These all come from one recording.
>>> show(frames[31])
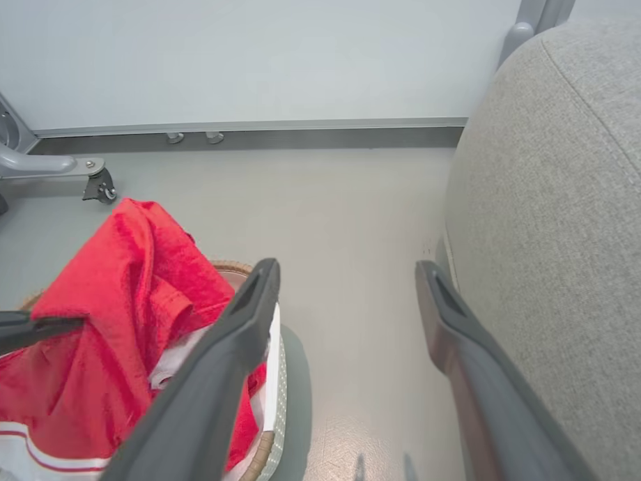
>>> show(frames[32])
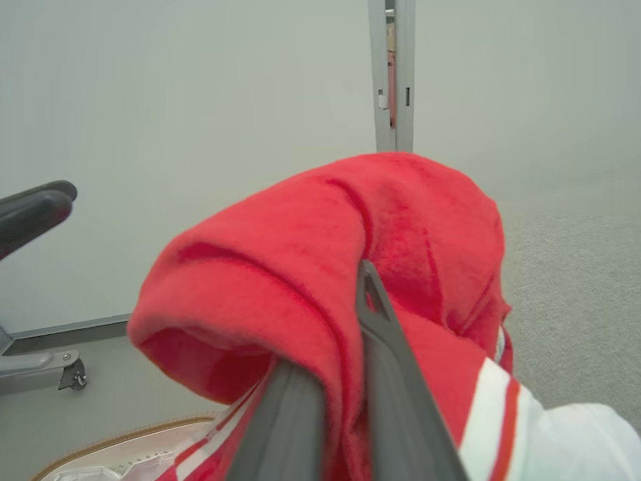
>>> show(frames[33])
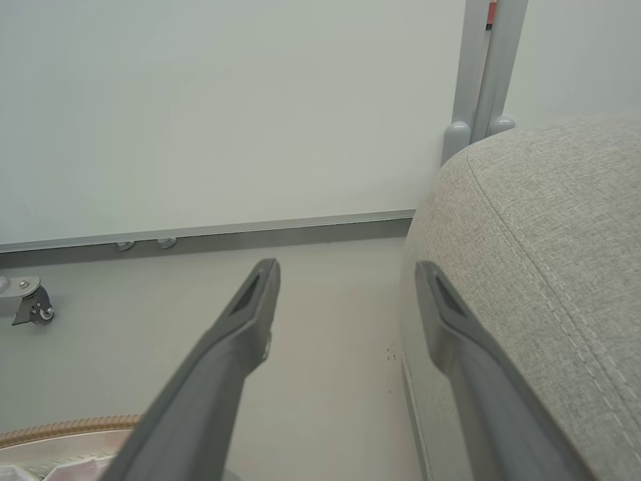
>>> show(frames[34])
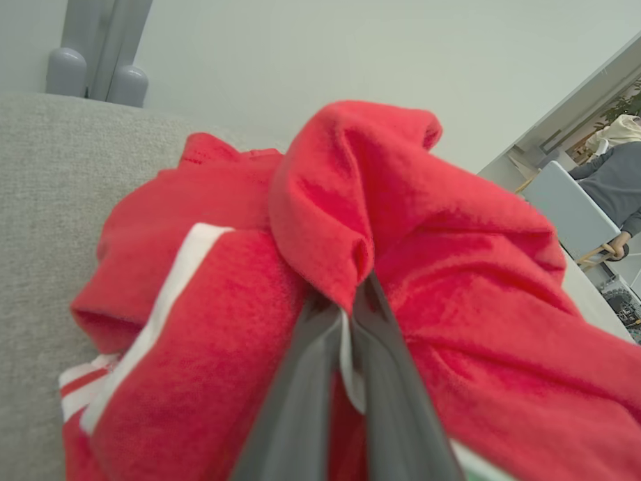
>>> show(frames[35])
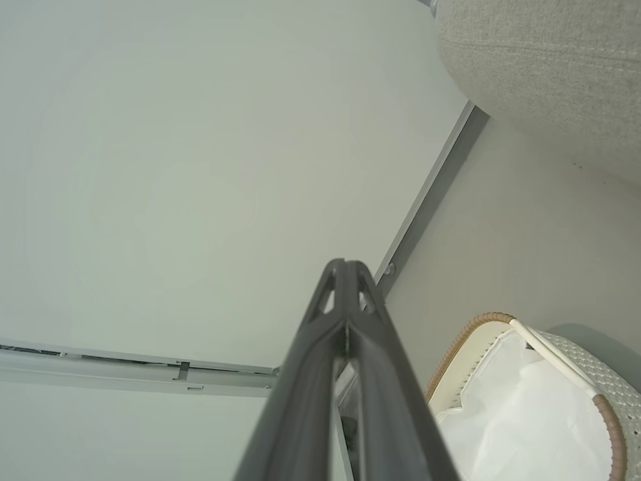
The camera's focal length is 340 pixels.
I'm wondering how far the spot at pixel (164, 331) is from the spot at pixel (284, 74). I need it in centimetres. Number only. 67.0
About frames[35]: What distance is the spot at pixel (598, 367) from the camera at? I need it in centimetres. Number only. 35.2
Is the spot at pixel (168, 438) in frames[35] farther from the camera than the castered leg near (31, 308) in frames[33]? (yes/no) Yes
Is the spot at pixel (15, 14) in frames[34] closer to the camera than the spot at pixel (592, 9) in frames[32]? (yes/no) Yes
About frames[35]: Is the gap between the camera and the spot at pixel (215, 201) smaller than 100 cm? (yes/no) Yes
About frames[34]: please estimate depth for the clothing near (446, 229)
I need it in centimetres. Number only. 10.2
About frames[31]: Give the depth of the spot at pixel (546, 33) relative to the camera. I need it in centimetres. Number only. 27.7
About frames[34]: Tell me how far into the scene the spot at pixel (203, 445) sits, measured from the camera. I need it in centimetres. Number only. 8.0
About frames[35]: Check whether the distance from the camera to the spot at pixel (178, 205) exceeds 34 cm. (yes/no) Yes
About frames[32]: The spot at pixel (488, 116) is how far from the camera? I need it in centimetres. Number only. 71.0
